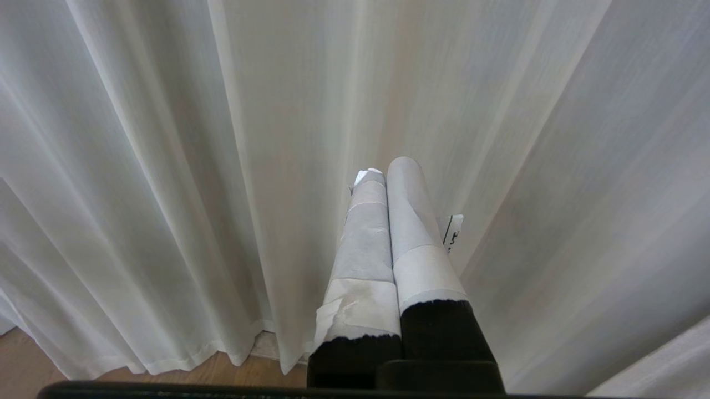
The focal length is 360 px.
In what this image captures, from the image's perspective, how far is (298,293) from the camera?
0.71 metres

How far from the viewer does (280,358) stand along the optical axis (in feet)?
3.04

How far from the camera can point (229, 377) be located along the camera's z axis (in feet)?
3.29

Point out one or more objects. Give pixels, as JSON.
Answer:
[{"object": "small printed tag", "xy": [454, 230]}]

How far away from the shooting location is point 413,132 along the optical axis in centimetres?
42.4

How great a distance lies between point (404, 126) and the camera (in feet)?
1.37
